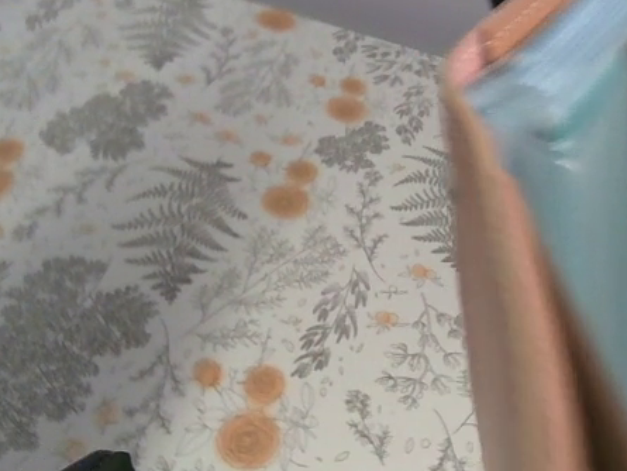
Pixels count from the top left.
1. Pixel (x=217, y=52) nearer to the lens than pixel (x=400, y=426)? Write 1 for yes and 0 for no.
0
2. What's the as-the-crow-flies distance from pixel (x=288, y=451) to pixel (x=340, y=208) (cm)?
The distance from pixel (x=288, y=451) to pixel (x=340, y=208) is 22.2 centimeters.
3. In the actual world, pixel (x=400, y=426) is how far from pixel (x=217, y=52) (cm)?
A straight line from pixel (x=400, y=426) to pixel (x=217, y=52) would be 44.7 centimeters long.
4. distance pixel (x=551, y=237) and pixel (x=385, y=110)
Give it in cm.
In the real scene, pixel (x=551, y=237) and pixel (x=385, y=110) are separated by 55.7 centimeters, point to point.
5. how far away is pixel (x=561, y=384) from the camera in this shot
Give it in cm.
The distance from the camera to pixel (x=561, y=384) comes out to 6.9 centimeters.
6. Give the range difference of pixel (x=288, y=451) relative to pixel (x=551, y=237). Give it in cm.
The extra depth of pixel (x=288, y=451) over pixel (x=551, y=237) is 29.6 centimeters.
